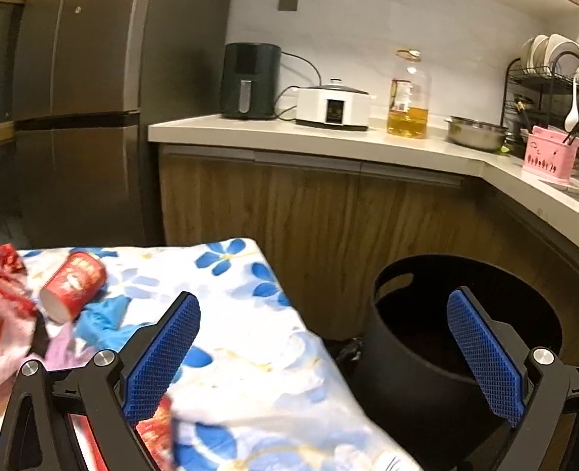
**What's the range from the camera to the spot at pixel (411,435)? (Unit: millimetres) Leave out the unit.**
236

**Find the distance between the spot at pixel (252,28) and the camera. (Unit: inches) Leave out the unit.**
45.2

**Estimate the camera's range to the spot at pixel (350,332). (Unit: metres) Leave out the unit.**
1.028

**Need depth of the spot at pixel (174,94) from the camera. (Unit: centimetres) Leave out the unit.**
92.3

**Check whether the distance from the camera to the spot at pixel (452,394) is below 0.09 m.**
No.

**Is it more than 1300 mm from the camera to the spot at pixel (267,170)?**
No.

